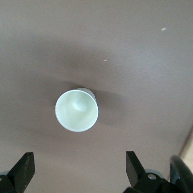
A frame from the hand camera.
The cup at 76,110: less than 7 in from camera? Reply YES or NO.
NO
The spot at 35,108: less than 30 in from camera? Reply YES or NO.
YES
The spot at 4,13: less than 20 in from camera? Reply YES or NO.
YES
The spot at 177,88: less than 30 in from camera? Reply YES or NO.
YES
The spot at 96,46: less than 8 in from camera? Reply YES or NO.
NO
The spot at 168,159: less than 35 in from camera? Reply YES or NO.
YES
